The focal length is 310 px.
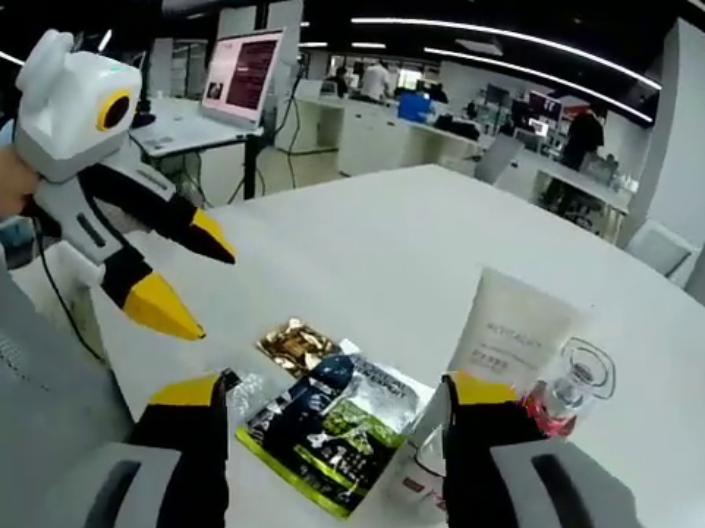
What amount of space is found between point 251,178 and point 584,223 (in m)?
3.36

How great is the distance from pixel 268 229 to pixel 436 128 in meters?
2.31

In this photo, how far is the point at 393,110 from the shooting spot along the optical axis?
2.98 m

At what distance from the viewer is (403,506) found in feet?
0.61

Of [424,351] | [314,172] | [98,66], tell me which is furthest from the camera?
[314,172]

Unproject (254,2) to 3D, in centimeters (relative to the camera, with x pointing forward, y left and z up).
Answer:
(43.8, 19.2, 52.7)

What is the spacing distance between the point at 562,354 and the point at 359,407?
19.0 cm

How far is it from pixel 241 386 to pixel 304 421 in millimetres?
70

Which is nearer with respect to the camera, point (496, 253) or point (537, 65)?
point (496, 253)

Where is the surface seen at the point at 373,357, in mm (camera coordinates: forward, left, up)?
(325, -23, -101)

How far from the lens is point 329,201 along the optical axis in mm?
666

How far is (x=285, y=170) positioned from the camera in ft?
9.93

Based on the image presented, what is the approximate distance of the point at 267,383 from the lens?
276 mm

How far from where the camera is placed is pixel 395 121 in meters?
2.47

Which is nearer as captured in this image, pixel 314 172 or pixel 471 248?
pixel 471 248

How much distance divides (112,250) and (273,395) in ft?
0.64

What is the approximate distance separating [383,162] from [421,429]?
2709mm

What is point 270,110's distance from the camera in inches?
136.96

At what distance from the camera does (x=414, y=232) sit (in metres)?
0.60

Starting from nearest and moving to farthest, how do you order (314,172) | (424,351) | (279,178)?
(424,351) → (279,178) → (314,172)

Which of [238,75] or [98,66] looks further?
[238,75]

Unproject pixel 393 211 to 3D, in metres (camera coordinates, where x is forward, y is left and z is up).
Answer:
(0.674, -0.091, 0.114)

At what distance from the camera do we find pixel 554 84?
12.432ft
